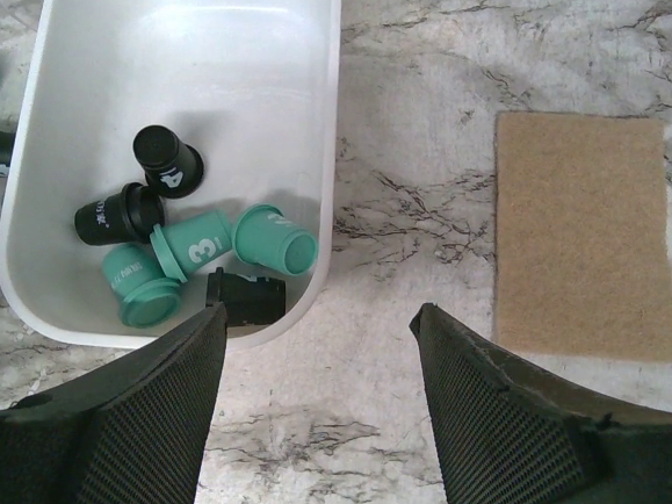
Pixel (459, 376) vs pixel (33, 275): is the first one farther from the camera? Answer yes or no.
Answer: No.
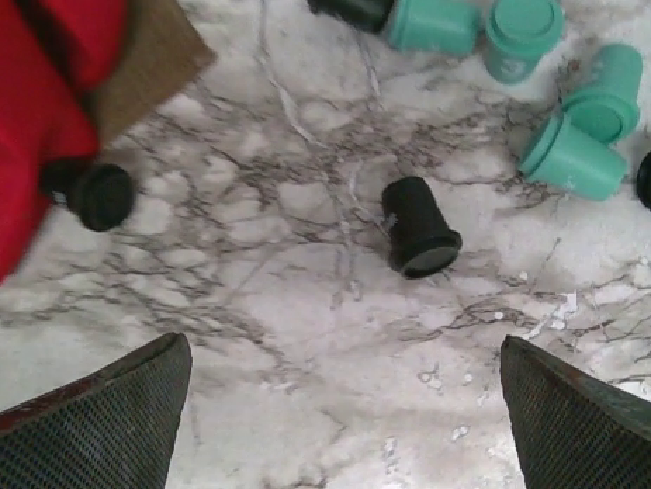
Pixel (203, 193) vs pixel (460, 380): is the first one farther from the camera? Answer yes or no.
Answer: Yes.
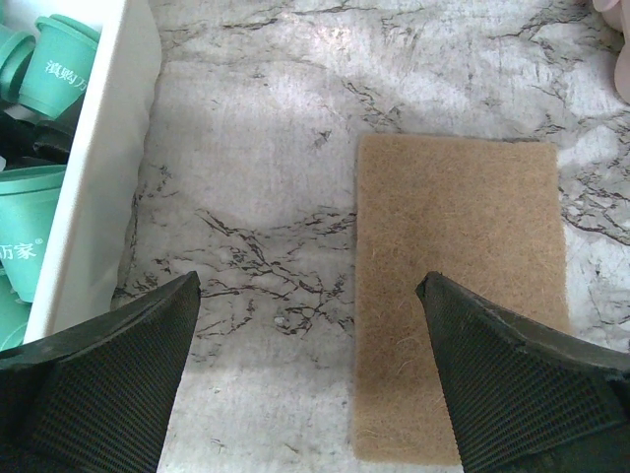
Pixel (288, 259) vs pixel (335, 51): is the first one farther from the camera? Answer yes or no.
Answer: No.
